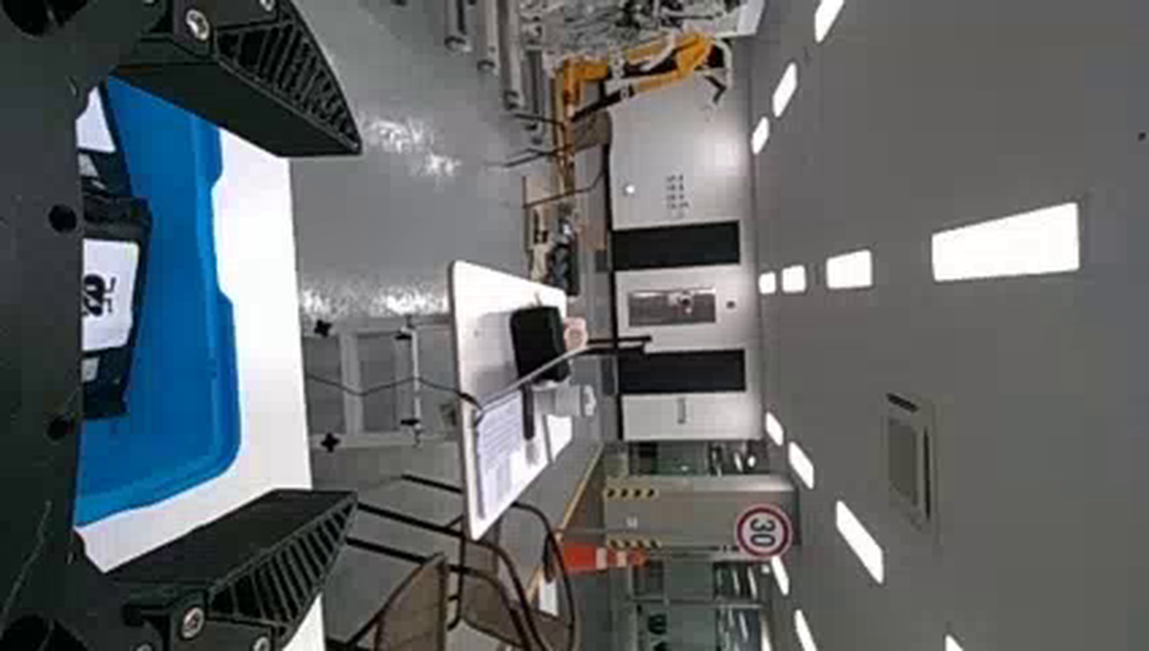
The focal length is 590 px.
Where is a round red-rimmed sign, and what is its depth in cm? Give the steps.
Location: (762, 533)
Opposite edges: (738, 531), (792, 531)
Apparent size = 792 − 738 = 54 px
True size ≈ 43.8 cm
Depth = focal length × true size ÷ apparent size = 590 × 43.8 ÷ 54 = 478.6 cm
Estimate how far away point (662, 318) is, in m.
8.045
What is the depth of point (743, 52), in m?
7.708
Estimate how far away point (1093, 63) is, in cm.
214.7
